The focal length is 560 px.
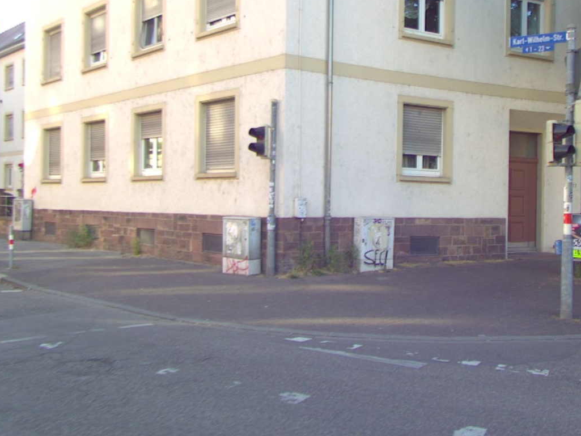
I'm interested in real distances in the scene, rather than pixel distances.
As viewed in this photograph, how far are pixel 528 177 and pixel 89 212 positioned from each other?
1192 centimetres

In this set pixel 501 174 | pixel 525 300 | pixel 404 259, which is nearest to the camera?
pixel 525 300

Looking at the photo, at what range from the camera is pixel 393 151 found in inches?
469

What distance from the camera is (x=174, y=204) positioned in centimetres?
1332

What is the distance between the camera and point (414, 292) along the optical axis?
935 cm

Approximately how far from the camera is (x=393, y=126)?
1190cm

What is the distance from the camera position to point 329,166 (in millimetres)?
11047

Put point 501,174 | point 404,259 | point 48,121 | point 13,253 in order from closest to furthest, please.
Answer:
point 404,259 < point 501,174 < point 13,253 < point 48,121

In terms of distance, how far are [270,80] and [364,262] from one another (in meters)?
3.94

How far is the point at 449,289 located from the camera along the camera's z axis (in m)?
9.62

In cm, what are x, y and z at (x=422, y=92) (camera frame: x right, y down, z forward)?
(290, -265, 1215)

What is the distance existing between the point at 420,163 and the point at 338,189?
2313 mm

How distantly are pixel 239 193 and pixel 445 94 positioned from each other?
16.6 feet

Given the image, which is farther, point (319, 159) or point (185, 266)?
point (185, 266)

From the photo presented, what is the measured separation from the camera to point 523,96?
1317 cm

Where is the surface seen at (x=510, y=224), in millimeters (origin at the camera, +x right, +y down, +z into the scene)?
(5587, 163, 13996)

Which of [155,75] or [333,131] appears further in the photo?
[155,75]

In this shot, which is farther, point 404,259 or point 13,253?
point 13,253

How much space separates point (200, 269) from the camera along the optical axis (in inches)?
460

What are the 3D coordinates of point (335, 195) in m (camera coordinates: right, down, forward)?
(0.91, -0.43, 11.36)

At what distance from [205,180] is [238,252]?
2137mm

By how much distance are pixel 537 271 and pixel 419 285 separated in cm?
320

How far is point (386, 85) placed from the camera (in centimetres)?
1175
